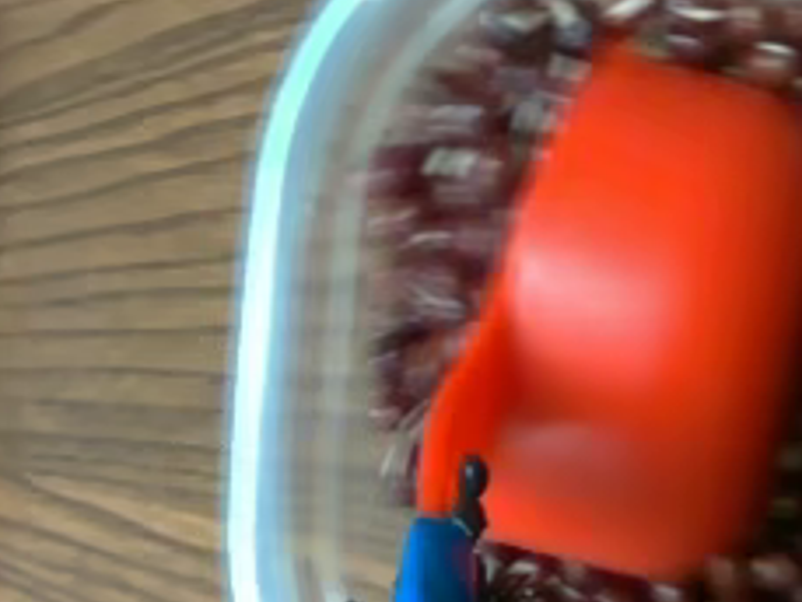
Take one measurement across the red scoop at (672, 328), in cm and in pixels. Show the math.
Actual size ≈ 3.7 cm
Endpoints: (499, 274), (800, 369)
Apparent size = √((800 − 499)² + (369 − 274)²) = 316 px
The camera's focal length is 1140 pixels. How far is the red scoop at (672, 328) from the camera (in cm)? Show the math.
Distance = focal length × actual size / apparent size = 1140 × 3.7 / 316 = 13.3 cm
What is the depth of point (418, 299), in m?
0.150
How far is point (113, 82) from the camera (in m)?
0.279
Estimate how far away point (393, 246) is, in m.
0.148
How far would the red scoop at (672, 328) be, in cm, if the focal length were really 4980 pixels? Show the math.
Distance = focal length × actual size / apparent size = 4980 × 3.7 / 316 = 58.3 cm
